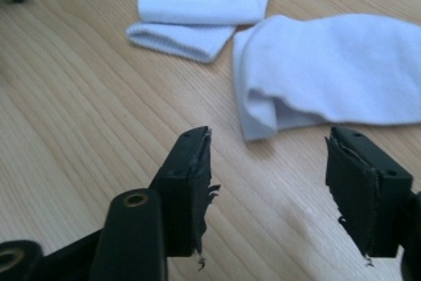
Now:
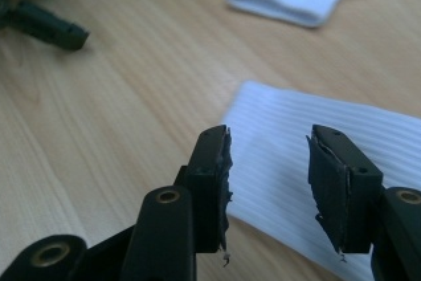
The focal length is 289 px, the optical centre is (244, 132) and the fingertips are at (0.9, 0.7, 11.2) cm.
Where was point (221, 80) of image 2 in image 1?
[118, 114]
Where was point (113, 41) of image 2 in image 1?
[15, 77]
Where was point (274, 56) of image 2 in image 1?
[169, 91]
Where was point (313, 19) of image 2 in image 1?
[205, 55]
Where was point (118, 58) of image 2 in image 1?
[19, 95]
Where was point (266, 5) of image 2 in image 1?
[163, 43]
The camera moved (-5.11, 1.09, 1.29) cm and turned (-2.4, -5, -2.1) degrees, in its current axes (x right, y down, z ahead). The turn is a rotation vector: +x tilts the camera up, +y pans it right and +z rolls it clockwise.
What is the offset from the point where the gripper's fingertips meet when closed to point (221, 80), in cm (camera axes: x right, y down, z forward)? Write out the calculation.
Same point in image 1: (118, 114)
Lens distortion: small
Corrected for the turn = (118, 114) rotated by (2.4, 5, 2.1) degrees = (148, 99)
Parallax in x = 148 − 221 = -73 px
Pixels from centre = 148 − 244 = -96 px
Depth = (focal length × move right − pixels from centre × move ahead) ÷ parallax = (289 × (-5.11) − (-96) × 1.29) ÷ (-73) = (-1476.79 − (-123.84)) ÷ (-73) = -1352.95 ÷ (-73) = 18.5 cm
Right of the camera = (x − centre x) × depth ÷ focal length = (221 − 244) × 18.5 ÷ 289 = -1.5 cm
Down from the camera = (y − centre y) × depth ÷ focal length = (80 − 132) × 18.5 ÷ 289 = -3.3 cm
Offset = (right, down, depth) − fingertips = (-1.5, -3.3, 18.5) − (0.9, 0.7, 11.2) = (-2.4, -4.0, 7.3) cm
If I closed now, would that point be between the fingertips? no
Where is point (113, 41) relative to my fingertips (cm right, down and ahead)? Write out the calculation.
Same point in image 1: (15, 77)
Lens distortion: small
Corrected for the turn = (15, 77) rotated by (2.4, 5, 2.1) degrees = (54, 61)
Parallax in x = 54 − 113 = -59 px
Pixels from centre = 54 − 244 = -190 px
Depth = (focal length × move right − pixels from centre × move ahead) ÷ parallax = (289 × (-5.11) − (-190) × 1.29) ÷ (-59) = (-1476.79 − (-245.1)) ÷ (-59) = -1231.69 ÷ (-59) = 20.9 cm
Right of the camera = (x − centre x) × depth ÷ focal length = (113 − 244) × 20.9 ÷ 289 = -9.5 cm
Down from the camera = (y − centre y) × depth ÷ focal length = (41 − 132) × 20.9 ÷ 289 = -6.6 cm
Offset = (right, down, depth) − fingertips = (-9.5, -6.6, 20.9) − (0.9, 0.7, 11.2) = (-10.4, -7.3, 9.7) cm
If I closed now, would that point be between the fingertips? no
